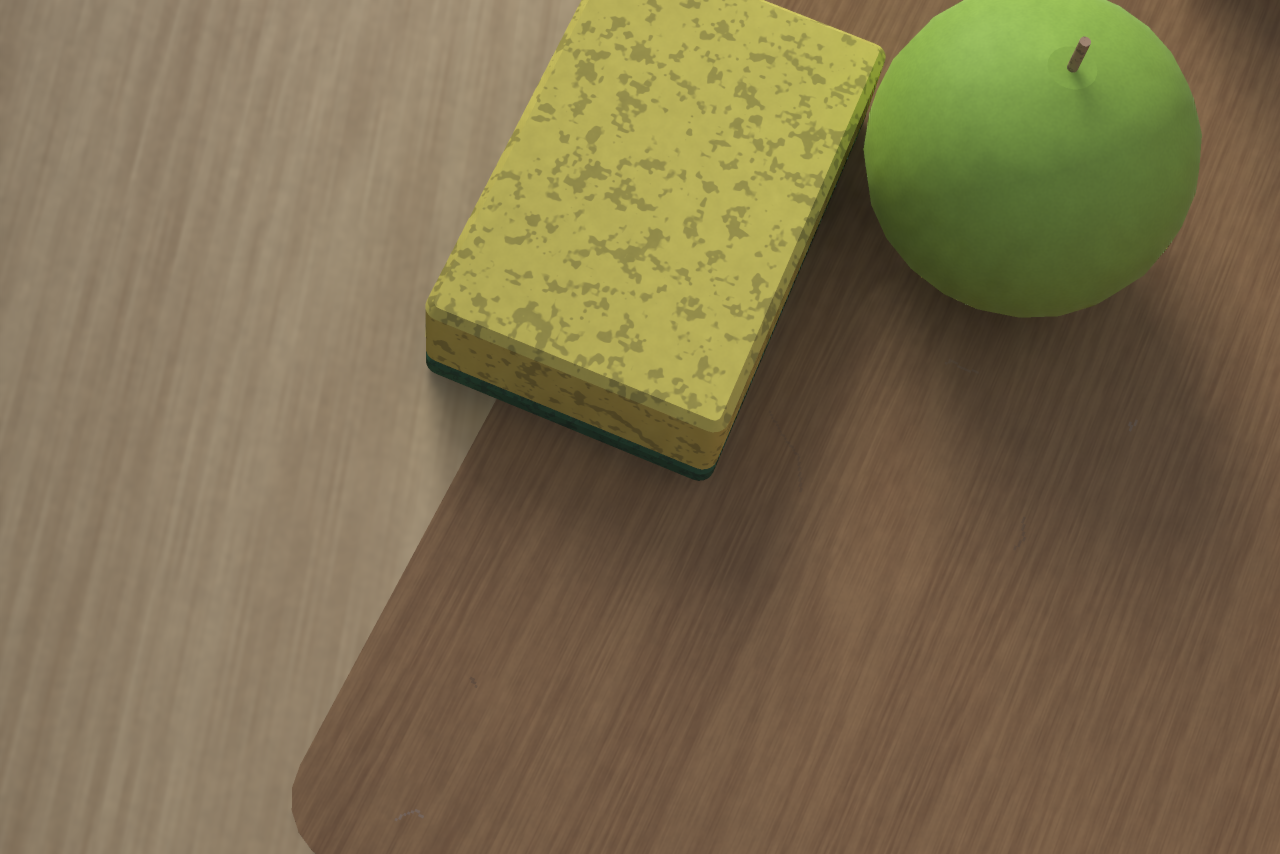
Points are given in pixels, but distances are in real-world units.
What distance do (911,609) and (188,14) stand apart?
0.769ft

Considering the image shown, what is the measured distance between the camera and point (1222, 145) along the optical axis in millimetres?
545

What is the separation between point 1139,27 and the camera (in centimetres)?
47.8

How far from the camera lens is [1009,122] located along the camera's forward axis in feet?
1.51

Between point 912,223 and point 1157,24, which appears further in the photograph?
point 1157,24

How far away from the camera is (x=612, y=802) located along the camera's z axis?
0.46m

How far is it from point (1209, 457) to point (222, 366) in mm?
237

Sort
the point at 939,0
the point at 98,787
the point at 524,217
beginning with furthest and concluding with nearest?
the point at 939,0 → the point at 524,217 → the point at 98,787

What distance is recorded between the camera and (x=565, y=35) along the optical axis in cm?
50.5

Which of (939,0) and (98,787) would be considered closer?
(98,787)

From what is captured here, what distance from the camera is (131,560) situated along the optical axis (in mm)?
474

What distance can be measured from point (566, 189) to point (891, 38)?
0.11m

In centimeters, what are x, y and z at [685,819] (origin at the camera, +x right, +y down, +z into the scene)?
(1.0, 8.6, 46.1)

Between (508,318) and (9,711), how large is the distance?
0.14 m

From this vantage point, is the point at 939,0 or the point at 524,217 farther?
the point at 939,0

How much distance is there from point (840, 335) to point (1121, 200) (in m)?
0.08

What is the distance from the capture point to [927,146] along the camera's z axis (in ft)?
1.54

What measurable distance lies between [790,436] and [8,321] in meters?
0.19

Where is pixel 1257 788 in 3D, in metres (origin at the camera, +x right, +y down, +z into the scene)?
(0.139, 0.082, 0.476)

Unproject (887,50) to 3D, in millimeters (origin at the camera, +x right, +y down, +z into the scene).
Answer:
(64, -98, 547)

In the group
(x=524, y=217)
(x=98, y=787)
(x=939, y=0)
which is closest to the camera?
(x=98, y=787)

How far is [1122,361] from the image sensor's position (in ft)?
1.70

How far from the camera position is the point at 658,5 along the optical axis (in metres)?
0.51
